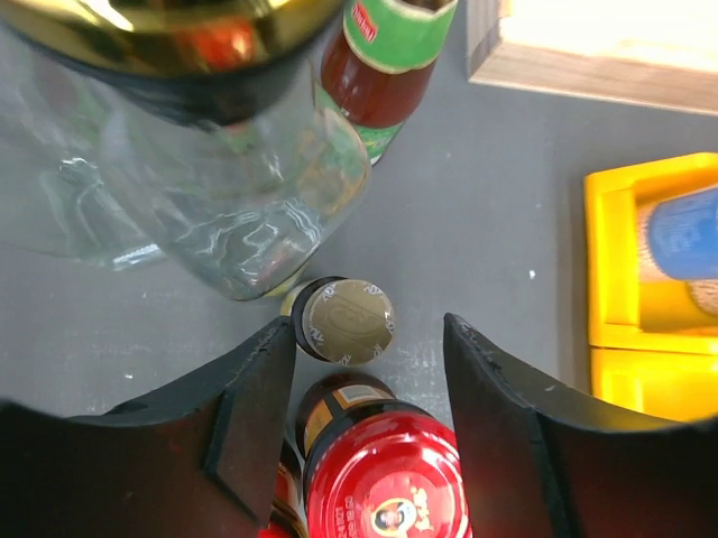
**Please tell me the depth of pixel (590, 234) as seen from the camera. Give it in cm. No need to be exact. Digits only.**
30

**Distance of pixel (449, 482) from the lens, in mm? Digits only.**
155

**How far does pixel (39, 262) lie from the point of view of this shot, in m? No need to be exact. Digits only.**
0.26

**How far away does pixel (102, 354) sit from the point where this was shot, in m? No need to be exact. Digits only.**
0.26

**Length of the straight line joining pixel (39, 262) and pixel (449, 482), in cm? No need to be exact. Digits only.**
26

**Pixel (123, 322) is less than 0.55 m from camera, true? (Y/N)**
Y.

